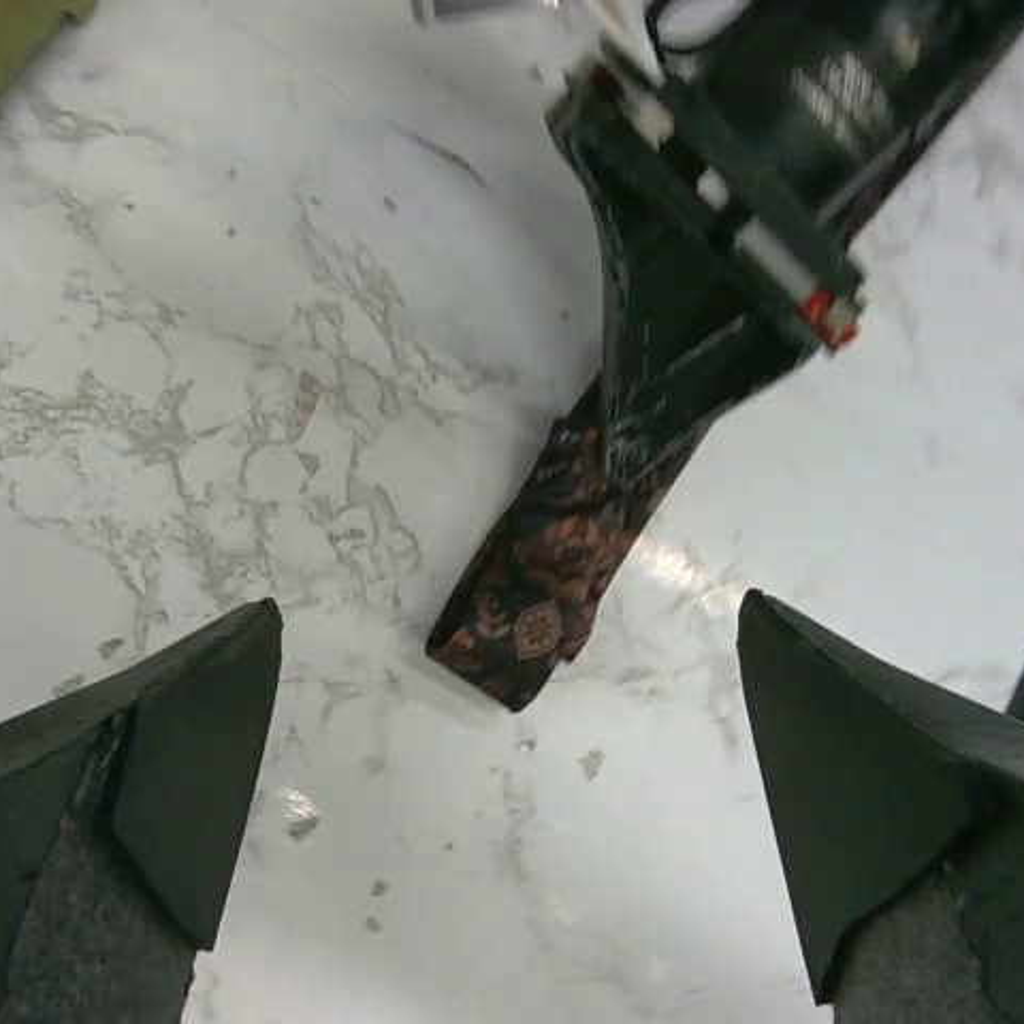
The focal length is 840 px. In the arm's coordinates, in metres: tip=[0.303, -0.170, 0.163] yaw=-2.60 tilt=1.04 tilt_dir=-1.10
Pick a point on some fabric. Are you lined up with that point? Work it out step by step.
Fabric: at (519, 613)
Going straight down, the gripper lands at: (464, 633)
Gap right in the image ≈ 0.018 m
Gap up in the image ≈ 0.007 m
Image right, in the arm's axes = (cos(yaw), sin(yaw)) = (cos(-2.60), sin(-2.60)) = (-0.857, -0.516)
Image up, in the arm's axes = (-sin(yaw), cos(yaw)) = (0.516, -0.857)
Move = gap right × image right + gap up × image up = 0.018 × (-0.857, -0.516) + 0.007 × (0.516, -0.857) = (-0.012, -0.015) m
Goal = tip + move = (0.303, -0.170) + (-0.012, -0.015) = (0.291, -0.185) m
Distance to move = √((-0.012)² + (-0.015)²) = 0.019 m
Lined up (within 0.02 m)? 0.019 < 0.02, so yes
